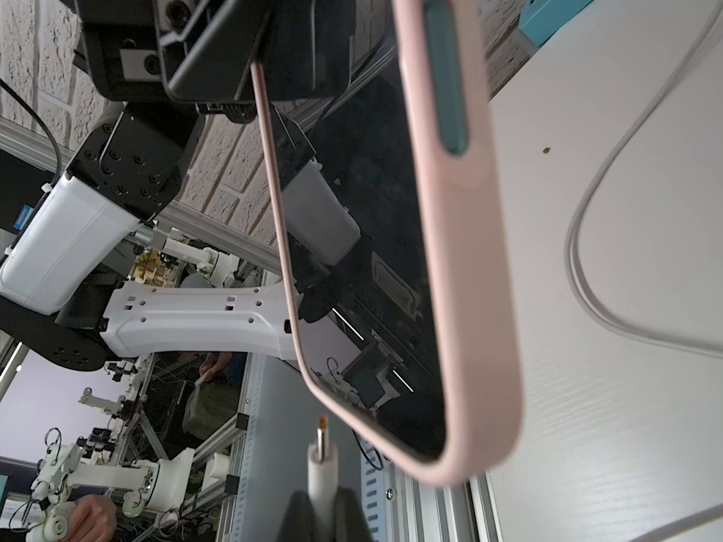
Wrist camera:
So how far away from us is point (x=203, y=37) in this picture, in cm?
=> Around 10.1 cm
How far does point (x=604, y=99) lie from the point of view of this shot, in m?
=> Around 0.390 m
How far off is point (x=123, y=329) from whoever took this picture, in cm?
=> Around 36.4 cm
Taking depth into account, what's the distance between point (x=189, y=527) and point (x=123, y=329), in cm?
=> Around 63.4 cm
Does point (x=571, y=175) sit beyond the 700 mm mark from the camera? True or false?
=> False
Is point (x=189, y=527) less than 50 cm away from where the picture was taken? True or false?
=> False
